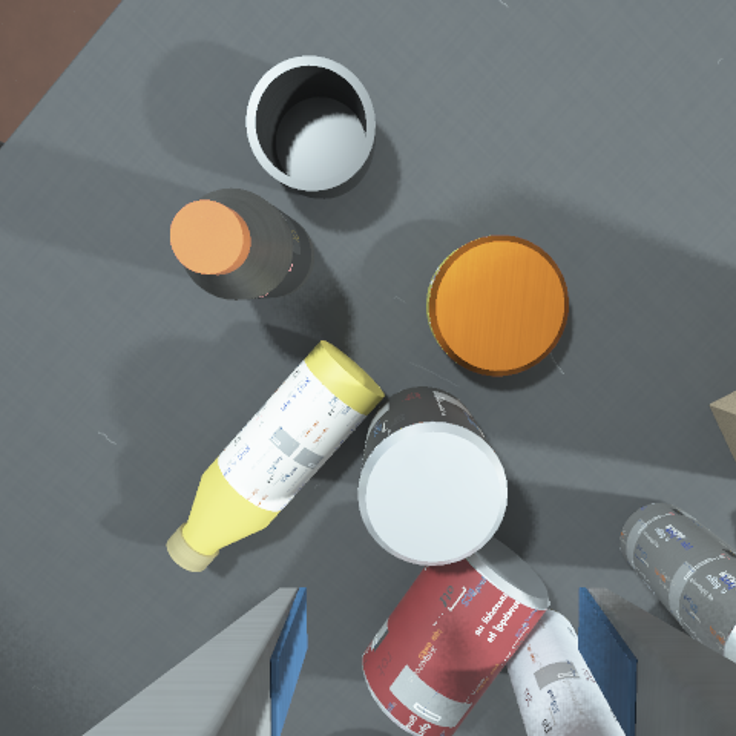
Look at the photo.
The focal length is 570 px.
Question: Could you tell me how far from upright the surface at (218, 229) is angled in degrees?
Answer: 90

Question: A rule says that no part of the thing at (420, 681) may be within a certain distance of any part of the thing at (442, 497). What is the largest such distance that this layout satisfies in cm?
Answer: 1.7

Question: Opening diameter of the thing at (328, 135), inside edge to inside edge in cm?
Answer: 6.1

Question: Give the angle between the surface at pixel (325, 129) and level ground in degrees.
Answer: 0

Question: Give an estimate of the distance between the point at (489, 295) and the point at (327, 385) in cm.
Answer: 11.0

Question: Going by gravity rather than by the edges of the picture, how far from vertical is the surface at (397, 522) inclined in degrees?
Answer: 90

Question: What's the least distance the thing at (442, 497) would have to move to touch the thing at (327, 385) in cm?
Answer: 0.5

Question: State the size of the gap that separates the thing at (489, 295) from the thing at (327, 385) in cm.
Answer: 4.6

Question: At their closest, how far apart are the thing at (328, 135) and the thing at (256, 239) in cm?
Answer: 1.4

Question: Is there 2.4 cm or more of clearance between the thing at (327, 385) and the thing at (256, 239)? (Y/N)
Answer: Y

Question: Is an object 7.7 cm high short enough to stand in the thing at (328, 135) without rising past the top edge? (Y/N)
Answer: N

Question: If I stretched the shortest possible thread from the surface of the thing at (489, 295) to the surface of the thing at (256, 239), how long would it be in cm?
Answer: 7.5

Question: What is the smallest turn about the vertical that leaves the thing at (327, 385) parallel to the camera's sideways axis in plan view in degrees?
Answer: 48

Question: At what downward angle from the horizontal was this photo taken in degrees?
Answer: 82

